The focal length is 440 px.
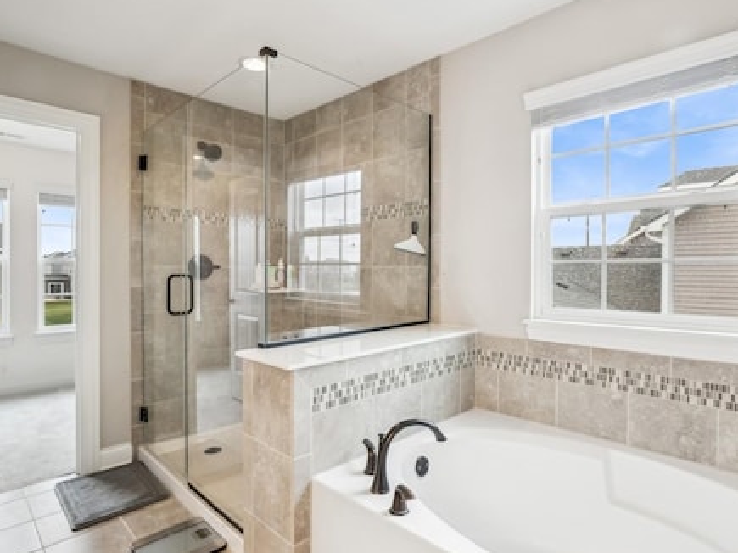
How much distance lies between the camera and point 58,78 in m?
2.64

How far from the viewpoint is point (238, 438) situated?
2.18 meters

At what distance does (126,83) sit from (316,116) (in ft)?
3.98

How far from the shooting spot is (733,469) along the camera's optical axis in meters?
1.54

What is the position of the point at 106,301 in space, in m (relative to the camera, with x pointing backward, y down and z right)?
(-2.82, 0.15, -1.60)

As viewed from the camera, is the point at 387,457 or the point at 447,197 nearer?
the point at 387,457

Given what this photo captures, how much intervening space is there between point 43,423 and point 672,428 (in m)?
4.33

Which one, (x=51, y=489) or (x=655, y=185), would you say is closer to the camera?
(x=655, y=185)

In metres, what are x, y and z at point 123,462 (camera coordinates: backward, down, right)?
(-2.89, 1.16, -1.53)

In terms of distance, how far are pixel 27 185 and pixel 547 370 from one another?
514 cm

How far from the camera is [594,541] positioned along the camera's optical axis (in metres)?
1.64

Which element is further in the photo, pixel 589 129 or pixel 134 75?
pixel 134 75

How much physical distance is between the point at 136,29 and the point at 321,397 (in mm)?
2078

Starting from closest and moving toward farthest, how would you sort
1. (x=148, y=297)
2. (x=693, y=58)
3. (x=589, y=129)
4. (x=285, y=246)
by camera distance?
(x=693, y=58) < (x=589, y=129) < (x=285, y=246) < (x=148, y=297)

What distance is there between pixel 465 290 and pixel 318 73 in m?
1.50

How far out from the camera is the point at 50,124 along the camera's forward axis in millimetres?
2640

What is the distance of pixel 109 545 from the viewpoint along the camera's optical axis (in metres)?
2.09

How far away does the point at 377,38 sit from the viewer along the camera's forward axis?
2334 mm

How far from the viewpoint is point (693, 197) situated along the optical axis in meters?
1.68

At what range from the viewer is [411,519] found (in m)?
1.33

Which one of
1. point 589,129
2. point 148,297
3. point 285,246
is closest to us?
point 589,129

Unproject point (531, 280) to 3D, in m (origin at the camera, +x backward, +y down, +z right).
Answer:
(-2.12, 0.02, 0.80)

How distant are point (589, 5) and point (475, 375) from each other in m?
1.83
